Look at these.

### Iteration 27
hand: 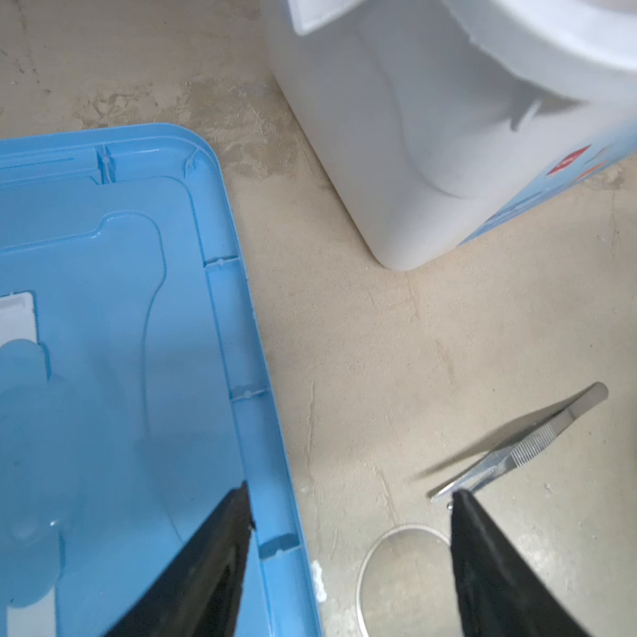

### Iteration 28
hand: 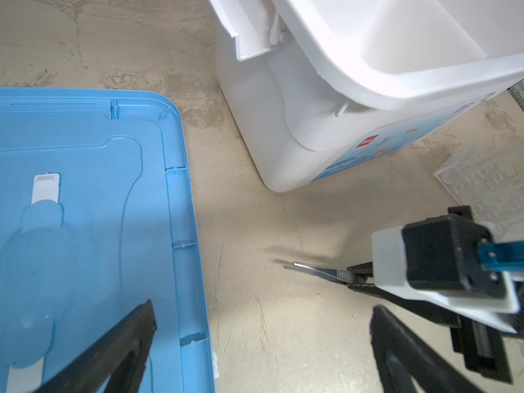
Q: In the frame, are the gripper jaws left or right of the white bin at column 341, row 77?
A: left
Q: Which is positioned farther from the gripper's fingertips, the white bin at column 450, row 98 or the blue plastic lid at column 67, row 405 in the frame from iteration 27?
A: the blue plastic lid
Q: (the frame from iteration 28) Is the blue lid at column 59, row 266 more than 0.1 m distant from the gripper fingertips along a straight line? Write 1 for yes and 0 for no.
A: 1
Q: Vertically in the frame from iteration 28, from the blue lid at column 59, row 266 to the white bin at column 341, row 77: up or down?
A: up
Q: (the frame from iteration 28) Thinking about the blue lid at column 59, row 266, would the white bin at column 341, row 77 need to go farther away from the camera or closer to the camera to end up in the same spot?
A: farther
